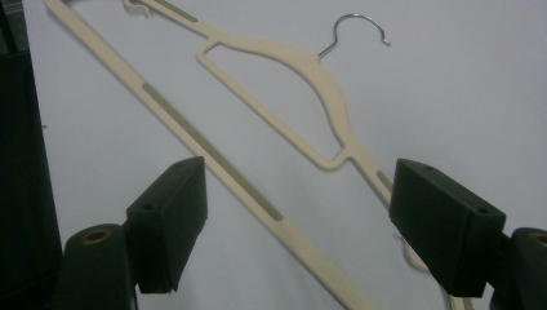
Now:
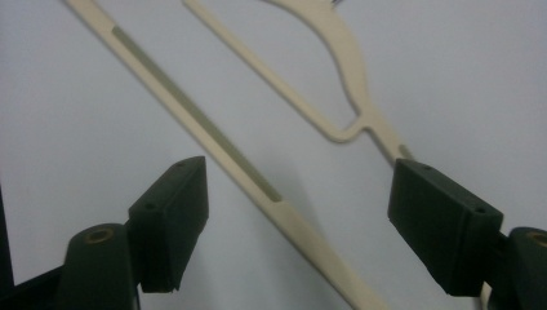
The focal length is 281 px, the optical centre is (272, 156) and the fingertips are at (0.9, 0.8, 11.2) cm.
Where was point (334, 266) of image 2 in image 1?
[330, 274]
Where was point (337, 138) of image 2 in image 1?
[325, 167]
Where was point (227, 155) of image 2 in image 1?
[234, 180]
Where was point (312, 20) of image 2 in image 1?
[303, 70]
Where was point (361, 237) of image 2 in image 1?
[352, 249]
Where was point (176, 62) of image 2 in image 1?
[192, 108]
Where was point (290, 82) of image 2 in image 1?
[286, 121]
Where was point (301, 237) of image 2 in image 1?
[301, 250]
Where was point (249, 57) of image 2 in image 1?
[251, 101]
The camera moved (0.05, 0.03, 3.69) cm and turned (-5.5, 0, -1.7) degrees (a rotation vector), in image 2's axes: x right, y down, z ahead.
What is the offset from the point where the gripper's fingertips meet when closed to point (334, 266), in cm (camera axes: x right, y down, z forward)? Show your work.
Same point in image 1: (330, 274)
Lens distortion: small
Corrected for the turn = (330, 274) rotated by (5.5, 0, 1.7) degrees = (325, 245)
Shift in y = 245 - 266 = -21 px
Pixels from centre = 245 - 156 = 89 px
Depth = (focal length · move down - pixels from centre · move ahead) / shift = (281 · 0.03 - 89 · 3.69) / (-21) = (8.43 - 328.41) / (-21) = -319.98 / (-21) = 15.2 cm
Right of the camera = (x - centre x) · depth / focal length = (334 - 272) · 15.2 / 281 = 3.4 cm
Down from the camera = (y - centre y) · depth / focal length = (266 - 156) · 15.2 / 281 = 6.0 cm
From the fingertips = (right, down, depth) - fingertips = (3.4, 6.0, 15.2) - (0.9, 0.8, 11.2) = (2.5, 5.2, 4.0) cm
Between the fingers? no
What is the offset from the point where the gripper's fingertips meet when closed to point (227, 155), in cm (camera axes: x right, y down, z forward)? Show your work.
Same point in image 1: (234, 180)
Lens distortion: small, but the point shifts too little to triangulate reliably
Estimated depth ≈ 15.8 cm
Right of the camera = (x - centre x) · depth / focal length = (227 - 272) · 15.8 / 281 = -2.5 cm
Down from the camera = (y - centre y) · depth / focal length = (155 - 156) · 15.8 / 281 = -0.1 cm
From the fingertips = (right, down, depth) - fingertips = (-2.5, -0.1, 15.8) - (0.9, 0.8, 11.2) = (-3.4, -0.9, 4.6) cm
Between the fingers? no
